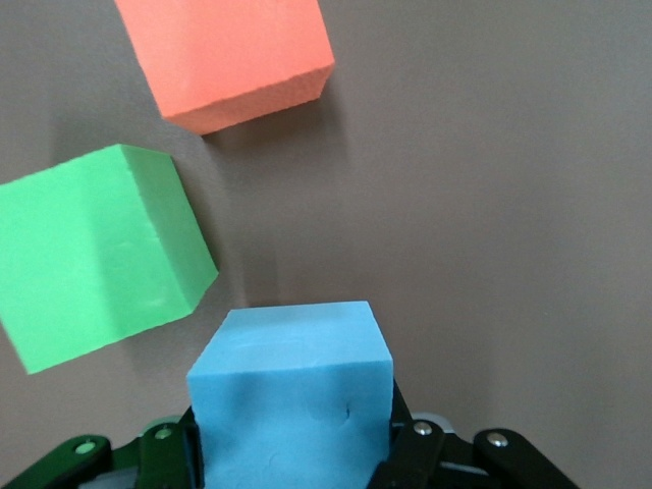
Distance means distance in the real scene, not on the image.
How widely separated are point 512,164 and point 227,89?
14.8cm

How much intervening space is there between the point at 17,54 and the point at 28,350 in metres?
0.13

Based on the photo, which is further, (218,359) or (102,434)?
(102,434)

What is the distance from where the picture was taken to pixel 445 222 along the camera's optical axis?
0.668 ft

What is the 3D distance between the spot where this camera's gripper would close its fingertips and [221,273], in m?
0.07

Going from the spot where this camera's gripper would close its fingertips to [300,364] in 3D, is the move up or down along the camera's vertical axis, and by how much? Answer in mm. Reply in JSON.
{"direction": "up", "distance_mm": 25}

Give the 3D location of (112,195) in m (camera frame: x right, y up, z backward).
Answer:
(-0.070, 0.017, -0.127)

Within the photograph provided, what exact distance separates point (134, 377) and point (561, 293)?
23.2 cm

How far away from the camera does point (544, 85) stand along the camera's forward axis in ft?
0.64

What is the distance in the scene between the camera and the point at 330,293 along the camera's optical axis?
0.20 metres

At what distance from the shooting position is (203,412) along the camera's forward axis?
4.51 inches

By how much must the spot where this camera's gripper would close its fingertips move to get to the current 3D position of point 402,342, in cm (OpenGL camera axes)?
(5.1, 0.8, -4.9)

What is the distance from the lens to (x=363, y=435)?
0.12 m

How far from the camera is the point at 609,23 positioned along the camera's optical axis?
0.638 ft

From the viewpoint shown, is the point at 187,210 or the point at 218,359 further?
the point at 187,210

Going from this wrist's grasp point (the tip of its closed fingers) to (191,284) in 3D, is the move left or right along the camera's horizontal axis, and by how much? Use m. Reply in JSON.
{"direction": "left", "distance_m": 0.040}

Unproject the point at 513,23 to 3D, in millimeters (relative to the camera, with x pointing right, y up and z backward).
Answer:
(90, 108, -190)

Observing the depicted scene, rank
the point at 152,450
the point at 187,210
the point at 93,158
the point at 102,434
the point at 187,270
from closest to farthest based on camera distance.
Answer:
the point at 152,450, the point at 93,158, the point at 187,270, the point at 187,210, the point at 102,434

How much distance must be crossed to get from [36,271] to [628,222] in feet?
0.91

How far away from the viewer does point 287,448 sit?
0.12m

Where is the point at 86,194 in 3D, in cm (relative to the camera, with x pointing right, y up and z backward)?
(-7.8, 1.7, -12.6)

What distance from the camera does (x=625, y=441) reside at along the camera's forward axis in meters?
0.24

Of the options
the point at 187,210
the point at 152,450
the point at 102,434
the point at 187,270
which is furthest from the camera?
the point at 102,434

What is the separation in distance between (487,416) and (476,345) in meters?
0.04

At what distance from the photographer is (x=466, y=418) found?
22.6cm

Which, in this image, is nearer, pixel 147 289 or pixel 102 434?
pixel 147 289

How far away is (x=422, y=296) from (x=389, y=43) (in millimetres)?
127
